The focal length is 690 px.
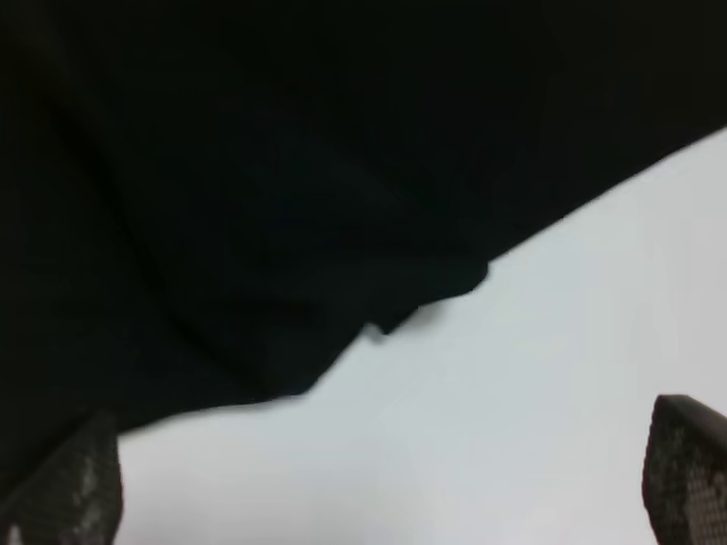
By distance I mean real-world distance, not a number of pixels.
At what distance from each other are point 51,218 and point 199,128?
6.3 cm

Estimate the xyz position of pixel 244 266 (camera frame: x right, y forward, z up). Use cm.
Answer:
(-4.8, 27.5, 0.3)

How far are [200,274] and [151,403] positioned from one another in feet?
0.19

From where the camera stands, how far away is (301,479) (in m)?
0.32

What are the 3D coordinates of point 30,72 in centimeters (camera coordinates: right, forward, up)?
(-11.6, 24.1, 7.0)

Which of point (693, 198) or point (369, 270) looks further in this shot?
point (693, 198)

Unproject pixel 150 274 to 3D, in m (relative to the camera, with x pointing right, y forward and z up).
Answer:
(-0.084, 0.271, 0.000)

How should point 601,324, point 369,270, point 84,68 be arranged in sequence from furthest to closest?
point 601,324 > point 369,270 > point 84,68

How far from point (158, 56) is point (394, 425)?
190 millimetres

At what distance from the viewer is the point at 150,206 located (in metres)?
0.26

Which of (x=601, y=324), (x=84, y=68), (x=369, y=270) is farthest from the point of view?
(x=601, y=324)

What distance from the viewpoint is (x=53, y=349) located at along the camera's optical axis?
0.26 meters

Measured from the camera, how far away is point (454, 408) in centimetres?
33.9

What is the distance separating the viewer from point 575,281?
34.9 centimetres

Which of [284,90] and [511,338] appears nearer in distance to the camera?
[284,90]

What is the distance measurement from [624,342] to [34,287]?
28.4cm

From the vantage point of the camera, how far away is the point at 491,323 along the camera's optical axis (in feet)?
1.10

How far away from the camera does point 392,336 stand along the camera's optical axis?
0.32m

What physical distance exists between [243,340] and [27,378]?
8.0 centimetres

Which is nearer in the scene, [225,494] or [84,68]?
[84,68]

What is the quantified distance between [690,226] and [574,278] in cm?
7.5

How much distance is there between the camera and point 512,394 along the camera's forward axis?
35.0 cm

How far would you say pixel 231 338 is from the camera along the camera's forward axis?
274 millimetres
